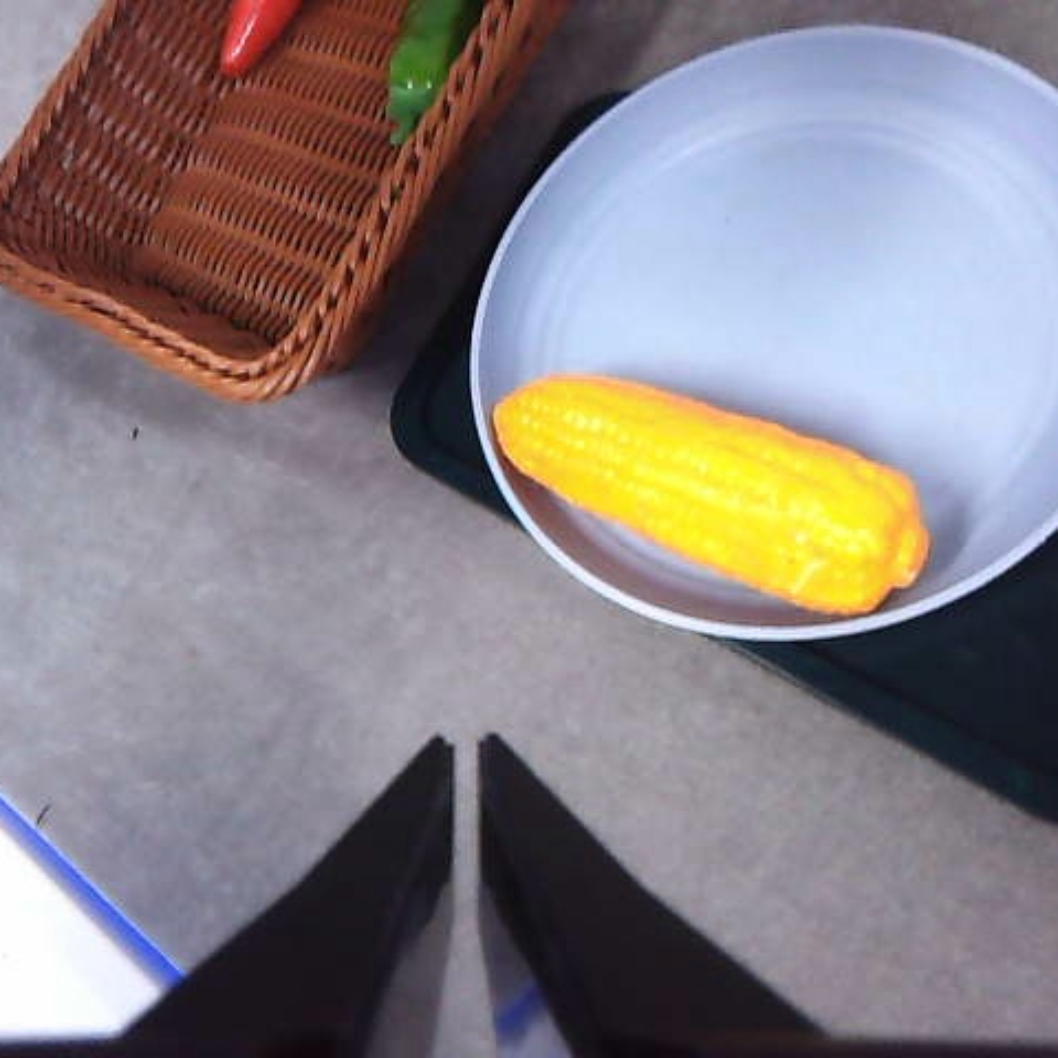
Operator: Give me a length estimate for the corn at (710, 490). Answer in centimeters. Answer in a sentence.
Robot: The longest measurement of the corn at (710, 490) is around 13.5 cm.
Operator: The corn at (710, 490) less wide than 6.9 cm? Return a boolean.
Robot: True
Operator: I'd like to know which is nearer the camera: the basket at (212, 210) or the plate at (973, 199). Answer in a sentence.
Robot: Between the basket at (212, 210) and the plate at (973, 199), the one that comes first in depth is the plate.
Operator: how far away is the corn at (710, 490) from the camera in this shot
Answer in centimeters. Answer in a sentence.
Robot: The corn at (710, 490) sits 27.9 cm from the camera.
